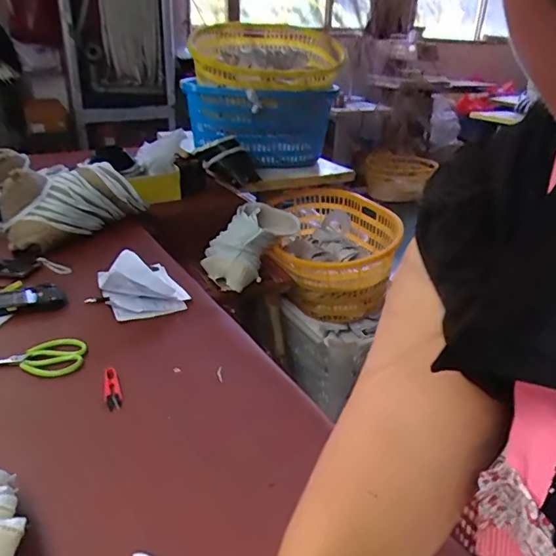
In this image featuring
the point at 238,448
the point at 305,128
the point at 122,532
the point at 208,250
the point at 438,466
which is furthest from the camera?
the point at 305,128

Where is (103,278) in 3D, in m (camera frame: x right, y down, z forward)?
(-0.377, 0.002, 1.078)

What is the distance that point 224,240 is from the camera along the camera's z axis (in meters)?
1.51

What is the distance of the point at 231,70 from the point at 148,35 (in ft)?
2.92

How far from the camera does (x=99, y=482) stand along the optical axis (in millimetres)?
674

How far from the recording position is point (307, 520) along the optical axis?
0.32 metres

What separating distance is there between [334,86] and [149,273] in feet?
3.51

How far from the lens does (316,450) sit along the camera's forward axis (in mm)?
837

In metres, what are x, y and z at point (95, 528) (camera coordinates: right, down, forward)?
(-0.228, 0.313, 0.625)

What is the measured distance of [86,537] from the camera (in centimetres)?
60.9

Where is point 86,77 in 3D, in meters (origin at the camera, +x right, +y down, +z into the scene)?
(-0.837, -0.877, 2.188)

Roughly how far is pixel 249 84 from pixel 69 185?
2.126 feet

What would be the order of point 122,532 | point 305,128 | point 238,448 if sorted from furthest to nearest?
point 305,128 > point 238,448 > point 122,532

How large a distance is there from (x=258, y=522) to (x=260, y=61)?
1447mm

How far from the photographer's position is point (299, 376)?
1607 millimetres

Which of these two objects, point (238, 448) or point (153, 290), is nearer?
point (238, 448)

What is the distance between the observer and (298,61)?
5.576 ft

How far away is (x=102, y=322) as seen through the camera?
3.263 feet

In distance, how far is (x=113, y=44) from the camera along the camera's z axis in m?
2.14

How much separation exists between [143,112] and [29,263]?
151.1cm

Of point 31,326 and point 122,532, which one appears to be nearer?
point 122,532

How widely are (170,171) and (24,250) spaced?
1.656 feet

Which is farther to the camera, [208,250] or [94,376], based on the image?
[208,250]
